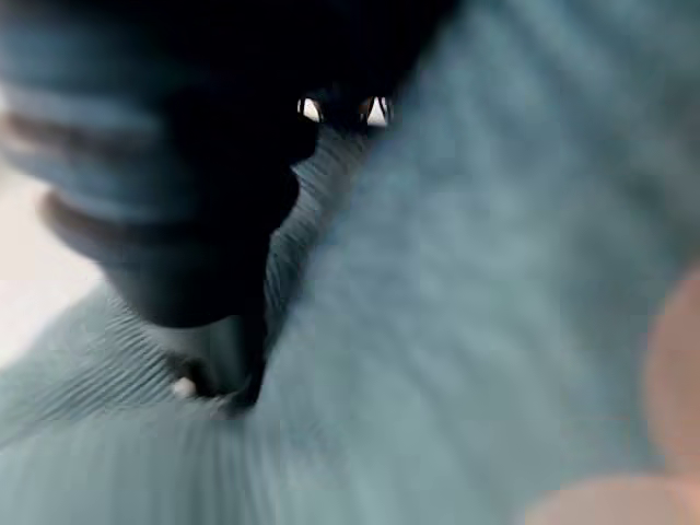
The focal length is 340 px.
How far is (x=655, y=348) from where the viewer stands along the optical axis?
0.337ft

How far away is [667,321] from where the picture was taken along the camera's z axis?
4.01 inches

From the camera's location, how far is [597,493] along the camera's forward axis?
101 millimetres

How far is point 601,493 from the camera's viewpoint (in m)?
0.100

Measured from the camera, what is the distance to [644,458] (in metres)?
0.097

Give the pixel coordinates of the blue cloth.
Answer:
[492, 218]

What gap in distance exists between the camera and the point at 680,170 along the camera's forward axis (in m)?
0.106

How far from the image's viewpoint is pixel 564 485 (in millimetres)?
105

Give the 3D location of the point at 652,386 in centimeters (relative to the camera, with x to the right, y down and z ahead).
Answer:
(9.3, 3.1, 10.1)

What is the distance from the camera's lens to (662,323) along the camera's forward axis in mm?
103
